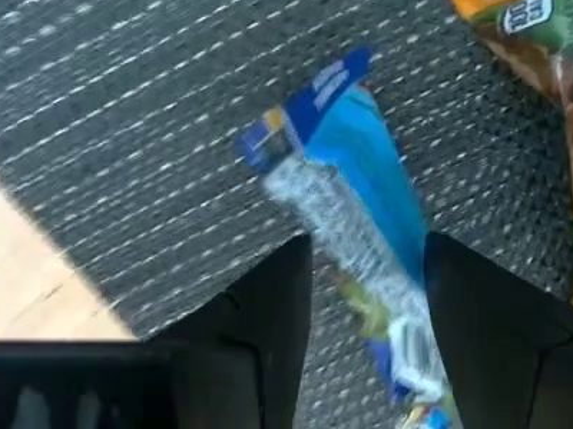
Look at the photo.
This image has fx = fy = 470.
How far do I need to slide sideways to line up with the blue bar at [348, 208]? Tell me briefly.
0.6 cm left or so.
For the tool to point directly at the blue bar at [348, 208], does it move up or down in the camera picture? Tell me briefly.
Shift up.
